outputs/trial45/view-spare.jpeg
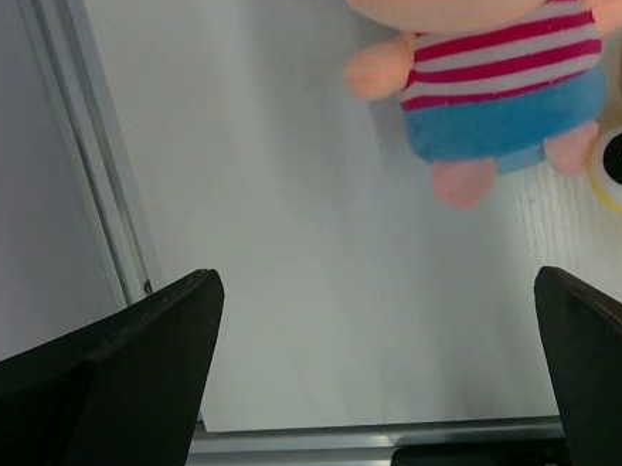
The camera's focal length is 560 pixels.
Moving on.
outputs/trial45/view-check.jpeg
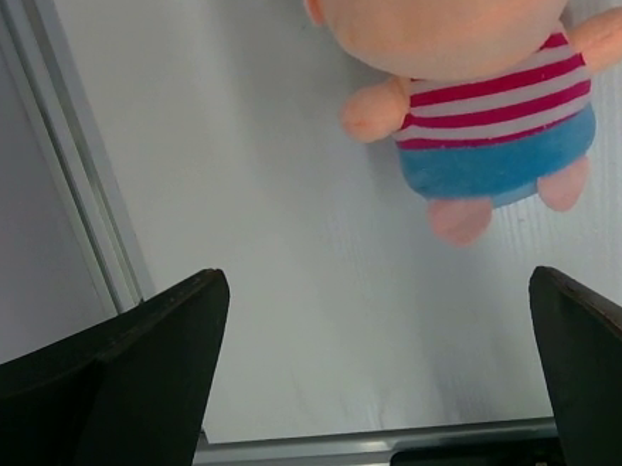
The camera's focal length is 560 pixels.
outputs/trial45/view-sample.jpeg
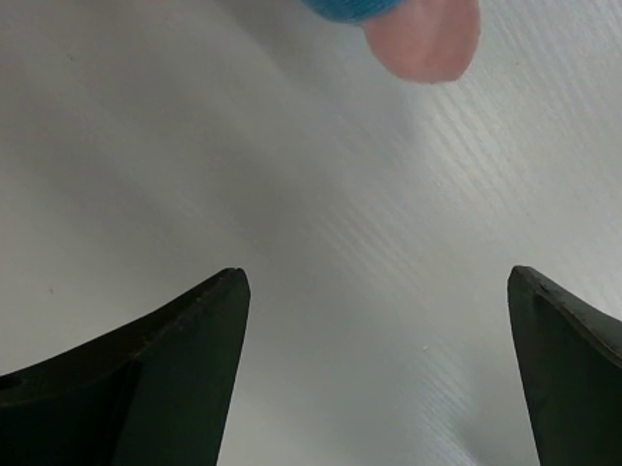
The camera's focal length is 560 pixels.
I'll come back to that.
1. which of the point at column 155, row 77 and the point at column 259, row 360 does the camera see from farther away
point at column 259, row 360
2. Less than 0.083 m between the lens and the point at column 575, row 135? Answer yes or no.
no
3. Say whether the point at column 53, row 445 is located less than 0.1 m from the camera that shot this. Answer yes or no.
yes
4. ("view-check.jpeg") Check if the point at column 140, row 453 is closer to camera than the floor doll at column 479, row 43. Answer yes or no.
yes
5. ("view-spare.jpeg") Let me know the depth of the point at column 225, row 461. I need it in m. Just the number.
0.402
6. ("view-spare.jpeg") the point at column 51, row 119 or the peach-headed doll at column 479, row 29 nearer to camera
peach-headed doll at column 479, row 29
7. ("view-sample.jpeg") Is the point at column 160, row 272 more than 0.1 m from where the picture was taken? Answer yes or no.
yes
